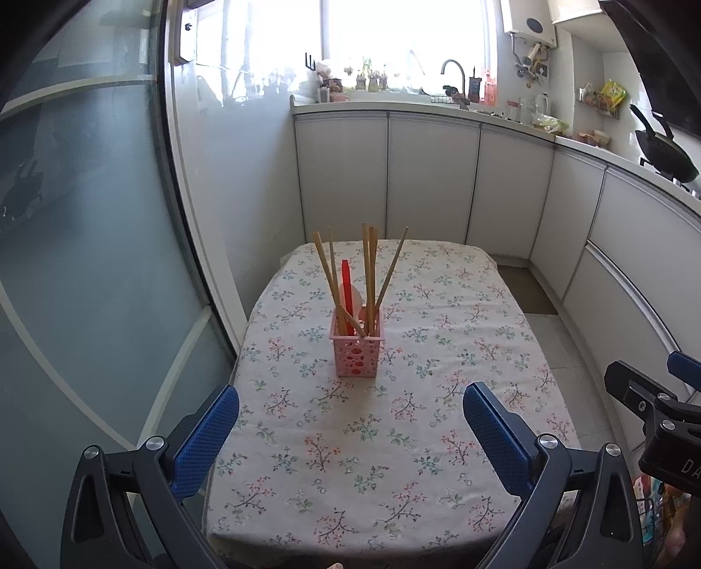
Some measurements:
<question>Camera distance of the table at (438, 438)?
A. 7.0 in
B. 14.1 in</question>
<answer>B. 14.1 in</answer>
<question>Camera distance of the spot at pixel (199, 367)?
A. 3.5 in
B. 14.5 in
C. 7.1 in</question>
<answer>B. 14.5 in</answer>
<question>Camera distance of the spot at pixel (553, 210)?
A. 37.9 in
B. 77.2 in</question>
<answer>A. 37.9 in</answer>
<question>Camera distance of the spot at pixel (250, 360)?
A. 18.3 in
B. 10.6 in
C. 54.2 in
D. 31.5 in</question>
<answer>A. 18.3 in</answer>
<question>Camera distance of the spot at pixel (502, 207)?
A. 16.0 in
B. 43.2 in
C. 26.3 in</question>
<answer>B. 43.2 in</answer>
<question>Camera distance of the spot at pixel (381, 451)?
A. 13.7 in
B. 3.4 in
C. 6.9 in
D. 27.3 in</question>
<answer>A. 13.7 in</answer>
